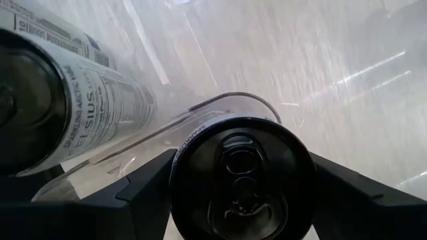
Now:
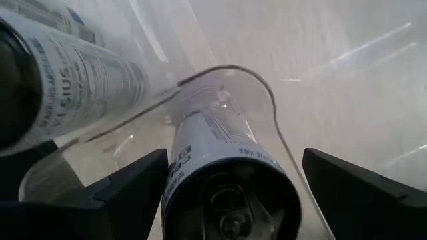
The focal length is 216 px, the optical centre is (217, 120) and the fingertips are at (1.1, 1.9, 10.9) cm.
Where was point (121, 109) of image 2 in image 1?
[131, 131]
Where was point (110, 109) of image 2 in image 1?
[119, 133]
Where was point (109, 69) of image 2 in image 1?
[125, 93]
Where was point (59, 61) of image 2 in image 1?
[86, 85]
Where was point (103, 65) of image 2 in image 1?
[120, 89]
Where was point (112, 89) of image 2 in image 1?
[126, 112]
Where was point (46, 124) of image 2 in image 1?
[69, 145]
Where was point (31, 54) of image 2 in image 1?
[64, 80]
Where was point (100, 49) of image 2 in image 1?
[118, 74]
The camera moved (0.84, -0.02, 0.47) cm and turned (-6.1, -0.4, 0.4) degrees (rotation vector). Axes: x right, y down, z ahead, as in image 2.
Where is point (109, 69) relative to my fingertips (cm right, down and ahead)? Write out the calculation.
Match in image 1: (125, 93)
Lens distortion: small
Without the rotation = (125, 93) rotated by (6.1, 0.4, -0.4) degrees = (125, 70)
Shift in x = 125 - 109 = 16 px
Pixels from centre = 125 - 217 = -92 px
Depth = (focal length * move right - pixels from centre * move ahead) / shift = (216 * 0.84 - (-92) * 0.47) / 16 = (181.44 - (-43.24)) / 16 = 224.68 / 16 = 14.0 cm
Right of the camera = (x - centre x) * depth / focal length = (109 - 217) * 14.0 / 216 = -7.0 cm
Down from the camera = (y - centre y) * depth / focal length = (69 - 120) * 14.0 / 216 = -3.3 cm
From the fingertips = (right, down, depth) - fingertips = (-7.0, -3.3, 14.0) - (1.1, 1.9, 10.9) = (-8.1, -5.2, 3.1) cm
Between the fingers? no
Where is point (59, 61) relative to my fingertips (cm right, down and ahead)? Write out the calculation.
Match in image 1: (86, 85)
Lens distortion: small
Without the rotation = (86, 85) rotated by (6.1, 0.4, -0.4) degrees = (85, 62)
Shift in x = 85 - 59 = 26 px
Pixels from centre = 85 - 217 = -132 px
Depth = (focal length * move right - pixels from centre * move ahead) / shift = (216 * 0.84 - (-132) * 0.47) / 26 = (181.44 - (-62.04)) / 26 = 243.48 / 26 = 9.4 cm
Right of the camera = (x - centre x) * depth / focal length = (59 - 217) * 9.4 / 216 = -6.9 cm
Down from the camera = (y - centre y) * depth / focal length = (61 - 120) * 9.4 / 216 = -2.6 cm
From the fingertips = (right, down, depth) - fingertips = (-6.9, -2.6, 9.4) - (1.1, 1.9, 10.9) = (-8.0, -4.5, -1.5) cm
Between the fingers? no
